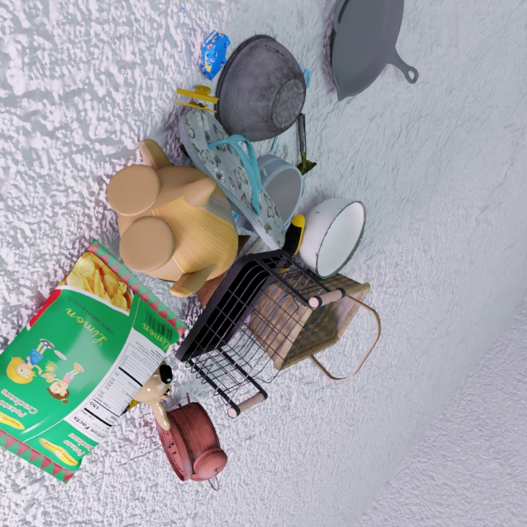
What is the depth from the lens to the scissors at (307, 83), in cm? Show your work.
Opposite edges: (309, 69), (274, 154)
Physical size parallel to the image plane ≈ 13.8 cm
Size in pixels = √((309 − 274)² + (154 − 69)²) = 92 px
Focal length ≈ 670 px
Distance from the camera = focal length × physical size / size in pixels = 670 × 13.8 / 92 = 100.5 cm
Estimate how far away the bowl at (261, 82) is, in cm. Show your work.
Opposite edges: (260, 34), (260, 141)
Physical size parallel to the image plane ≈ 14.2 cm
Size in pixels = 141 − 34 = 107 px
Distance from the camera = focal length × physical size / size in pixels = 670 × 14.2 / 107 = 88.9 cm
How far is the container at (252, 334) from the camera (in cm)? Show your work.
Opposite edges: (336, 287), (232, 418)
Physical size parallel to the image plane ≈ 26.1 cm
Size in pixels = √((336 − 232)² + (418 − 287)²) = 167 px
Distance from the camera = focal length × physical size / size in pixels = 670 × 26.1 / 167 = 104.7 cm
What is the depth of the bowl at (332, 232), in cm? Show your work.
Opposite edges: (331, 197), (331, 276)
Physical size parallel to the image plane ≈ 14.2 cm
Size in pixels = 276 − 197 = 79 px
Distance from the camera = focal length × physical size / size in pixels = 670 × 14.2 / 79 = 120.4 cm
